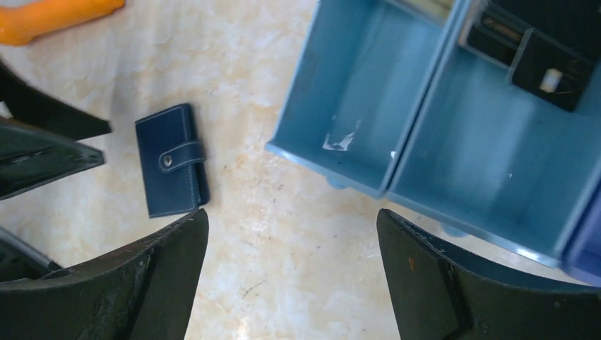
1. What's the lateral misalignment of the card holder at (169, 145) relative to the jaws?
12.3 cm left
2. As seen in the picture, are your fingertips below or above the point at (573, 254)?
above
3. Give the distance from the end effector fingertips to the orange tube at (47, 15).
42.1 cm
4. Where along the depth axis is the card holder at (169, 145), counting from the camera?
29.6 cm
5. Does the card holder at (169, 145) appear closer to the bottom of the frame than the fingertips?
no
